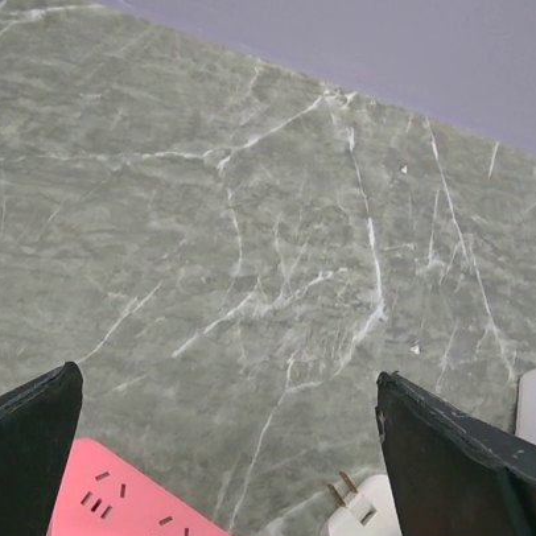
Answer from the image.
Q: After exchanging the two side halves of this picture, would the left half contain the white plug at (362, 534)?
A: Yes.
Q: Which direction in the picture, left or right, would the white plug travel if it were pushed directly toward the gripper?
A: Left.
